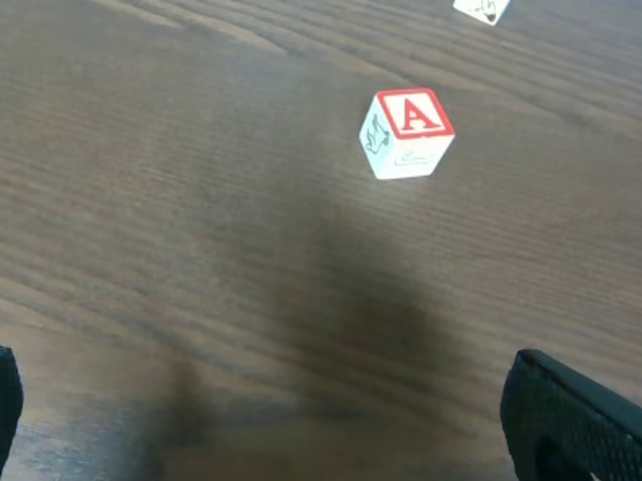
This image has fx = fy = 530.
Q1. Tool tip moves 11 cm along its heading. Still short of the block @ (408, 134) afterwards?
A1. yes

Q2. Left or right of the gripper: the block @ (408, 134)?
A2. right

